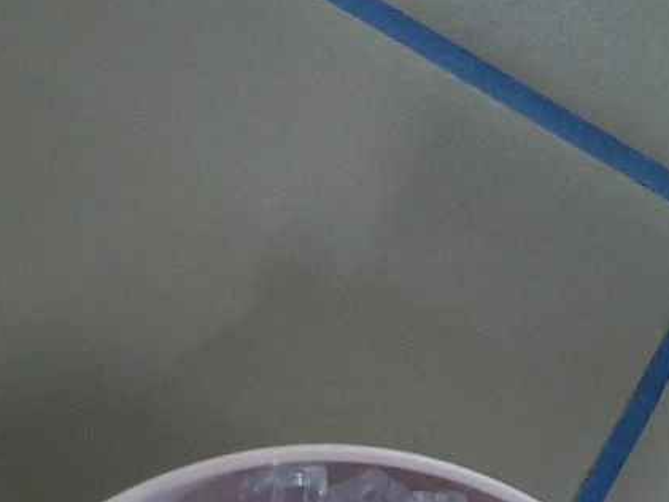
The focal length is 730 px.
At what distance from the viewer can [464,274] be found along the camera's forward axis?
26.8 cm

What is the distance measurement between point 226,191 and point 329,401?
85 millimetres

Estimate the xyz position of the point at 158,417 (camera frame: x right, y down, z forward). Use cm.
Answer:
(-6.3, 6.0, 26.4)

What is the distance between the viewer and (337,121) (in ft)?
0.89

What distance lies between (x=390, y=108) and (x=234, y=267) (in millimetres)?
81

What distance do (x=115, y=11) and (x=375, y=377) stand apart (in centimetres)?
16.1

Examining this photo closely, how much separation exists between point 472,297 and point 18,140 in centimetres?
17.2

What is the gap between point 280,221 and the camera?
0.27 meters

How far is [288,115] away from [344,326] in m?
0.08

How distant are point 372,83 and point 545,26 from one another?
0.223 ft

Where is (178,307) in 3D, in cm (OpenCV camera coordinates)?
(-5.6, 2.0, 26.7)

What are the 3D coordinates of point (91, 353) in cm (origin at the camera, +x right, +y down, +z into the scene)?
(-8.7, 3.7, 26.6)

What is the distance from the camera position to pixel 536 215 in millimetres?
269

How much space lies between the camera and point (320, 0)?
0.899 feet

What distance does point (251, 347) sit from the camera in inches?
10.48

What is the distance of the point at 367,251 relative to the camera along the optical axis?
26.8 centimetres

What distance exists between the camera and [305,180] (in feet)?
0.89

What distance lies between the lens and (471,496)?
21.1 cm
